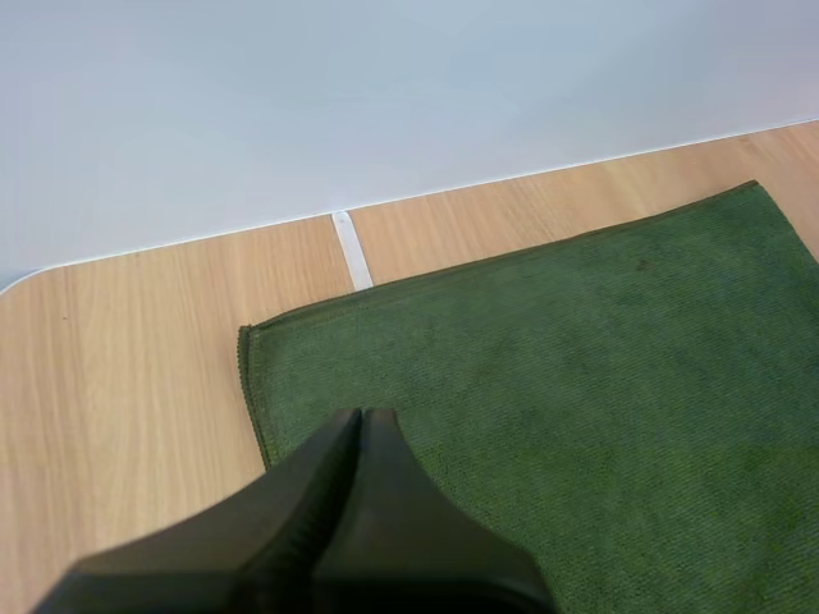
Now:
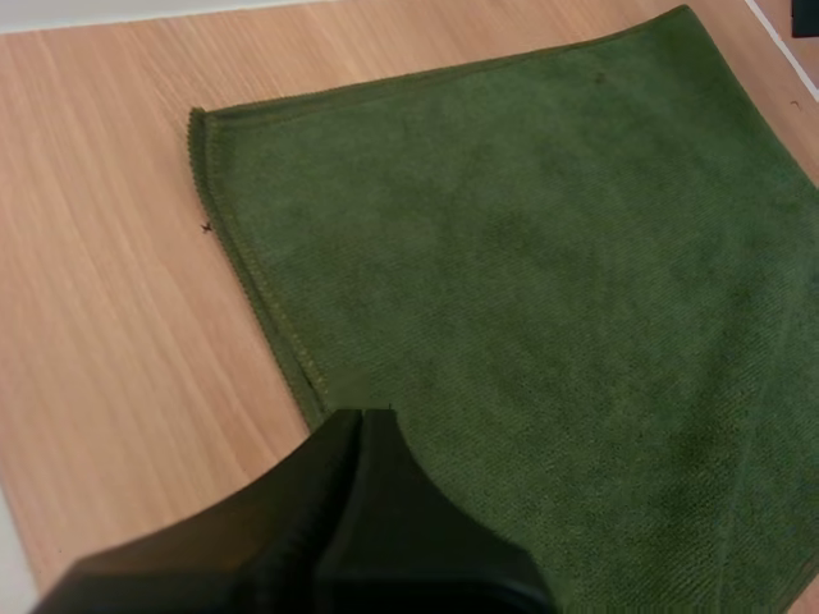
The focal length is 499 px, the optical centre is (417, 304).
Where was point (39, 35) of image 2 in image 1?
[450, 198]
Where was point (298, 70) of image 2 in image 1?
[607, 217]
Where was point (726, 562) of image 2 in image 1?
out of view
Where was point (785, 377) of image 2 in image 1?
out of view
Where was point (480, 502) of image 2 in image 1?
[771, 577]
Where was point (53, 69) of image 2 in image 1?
[458, 221]
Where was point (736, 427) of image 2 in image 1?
out of view
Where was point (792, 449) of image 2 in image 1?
out of view
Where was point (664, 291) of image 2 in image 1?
out of view
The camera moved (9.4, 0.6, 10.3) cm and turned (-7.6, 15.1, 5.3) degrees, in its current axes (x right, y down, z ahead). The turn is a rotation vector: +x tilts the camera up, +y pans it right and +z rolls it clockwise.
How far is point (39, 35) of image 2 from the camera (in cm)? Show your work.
Match in image 1: (450, 198)
Lens distortion: small
With the camera's turn undone = (450, 198) rotated by (7.6, -15.1, -5.3) degrees = (302, 127)
Shift in x = 302 - 39 = 263 px
Pixels from centre = 302 - 417 = -115 px
Depth = (focal length * move right - pixels from centre * move ahead) / shift = (499 * 9.4 - (-115) * 10.3) / 263 = (4690.6 - (-1184.5)) / 263 = 5875.1 / 263 = 22.3 cm
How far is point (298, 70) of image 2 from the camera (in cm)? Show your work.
Match in image 1: (607, 217)
Lens distortion: small
With the camera's turn undone = (607, 217) rotated by (7.6, -15.1, -5.3) degrees = (460, 143)
Shift in x = 460 - 298 = 162 px
Pixels from centre = 460 - 417 = 43 px
Depth = (focal length * move right - pixels from centre * move ahead) / shift = (499 * 9.4 - 43 * 10.3) / 162 = (4690.6 - 442.9) / 162 = 4247.7 / 162 = 26.2 cm
